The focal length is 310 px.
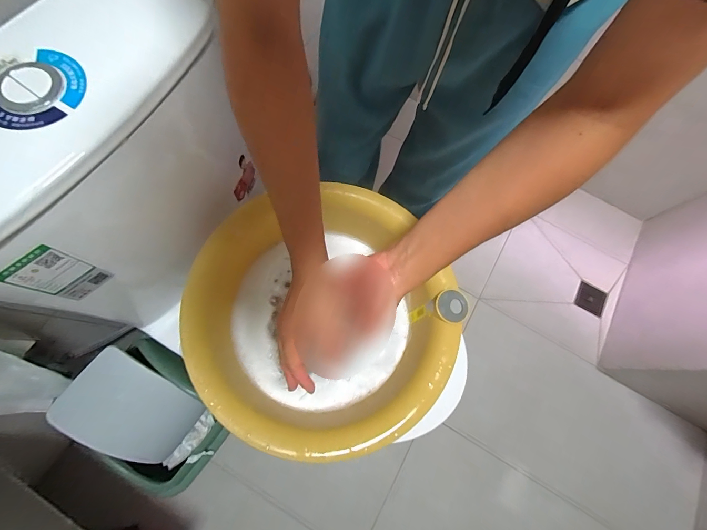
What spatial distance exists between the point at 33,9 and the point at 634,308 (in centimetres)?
144.7

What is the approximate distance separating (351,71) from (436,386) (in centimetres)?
46.5

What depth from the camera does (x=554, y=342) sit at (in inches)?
42.03

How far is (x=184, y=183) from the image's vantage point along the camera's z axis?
44.7 cm

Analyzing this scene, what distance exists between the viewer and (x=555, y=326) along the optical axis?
1073 millimetres

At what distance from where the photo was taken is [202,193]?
48.4 cm

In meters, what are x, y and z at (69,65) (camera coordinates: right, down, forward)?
(-0.273, -0.191, 0.300)

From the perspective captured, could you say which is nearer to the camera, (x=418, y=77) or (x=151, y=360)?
(x=418, y=77)

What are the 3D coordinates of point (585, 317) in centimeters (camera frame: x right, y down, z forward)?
(77.9, 17.6, 104.8)

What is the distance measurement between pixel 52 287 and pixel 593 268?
1439 millimetres

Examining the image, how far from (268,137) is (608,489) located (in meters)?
1.314

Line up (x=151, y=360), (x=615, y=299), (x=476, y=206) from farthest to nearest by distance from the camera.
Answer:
(x=615, y=299)
(x=151, y=360)
(x=476, y=206)

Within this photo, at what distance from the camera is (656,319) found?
0.892 m

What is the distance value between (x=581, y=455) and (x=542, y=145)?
1155 millimetres

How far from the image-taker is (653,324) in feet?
2.933

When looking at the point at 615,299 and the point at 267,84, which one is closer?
the point at 267,84

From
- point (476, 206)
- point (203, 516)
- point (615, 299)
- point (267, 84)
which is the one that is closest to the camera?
point (267, 84)

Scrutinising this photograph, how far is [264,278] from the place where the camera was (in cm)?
50.6

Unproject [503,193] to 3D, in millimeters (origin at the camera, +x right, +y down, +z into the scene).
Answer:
(136, -65, 283)

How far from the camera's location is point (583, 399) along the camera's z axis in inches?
39.75

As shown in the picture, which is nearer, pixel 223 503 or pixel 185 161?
pixel 185 161

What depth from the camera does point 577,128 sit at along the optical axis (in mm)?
241

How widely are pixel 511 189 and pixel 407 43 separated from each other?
0.250m
